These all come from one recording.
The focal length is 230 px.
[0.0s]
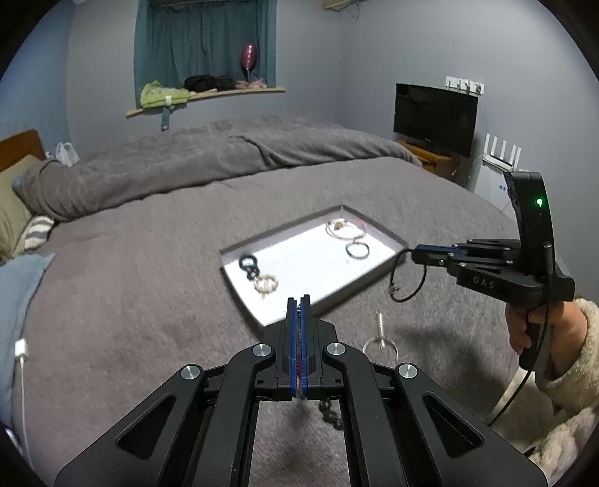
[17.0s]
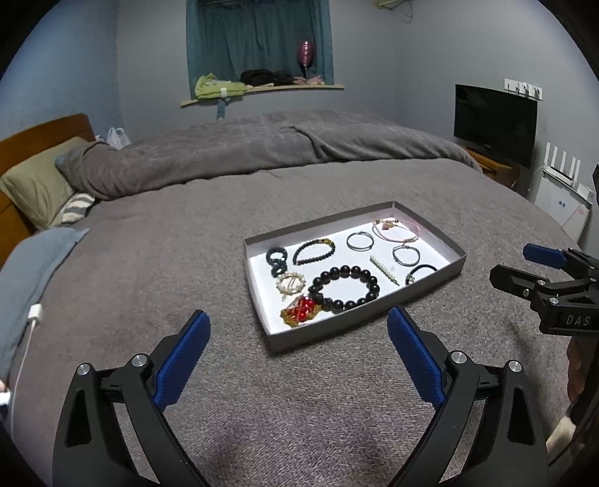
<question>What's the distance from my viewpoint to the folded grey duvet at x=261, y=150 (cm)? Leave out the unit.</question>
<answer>72.5</answer>
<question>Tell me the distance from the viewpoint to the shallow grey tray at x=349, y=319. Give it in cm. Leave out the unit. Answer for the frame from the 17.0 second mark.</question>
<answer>23.2</answer>
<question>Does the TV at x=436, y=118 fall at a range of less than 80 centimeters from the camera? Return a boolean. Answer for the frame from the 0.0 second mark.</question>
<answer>False</answer>
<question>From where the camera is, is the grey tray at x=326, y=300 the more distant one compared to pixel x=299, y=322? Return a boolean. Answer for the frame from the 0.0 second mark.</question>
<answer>True</answer>
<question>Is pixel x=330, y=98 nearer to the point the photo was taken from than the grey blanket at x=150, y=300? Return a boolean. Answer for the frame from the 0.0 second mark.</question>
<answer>False</answer>
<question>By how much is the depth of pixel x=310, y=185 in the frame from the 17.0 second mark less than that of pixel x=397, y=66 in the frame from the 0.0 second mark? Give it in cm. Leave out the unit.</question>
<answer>86.4</answer>
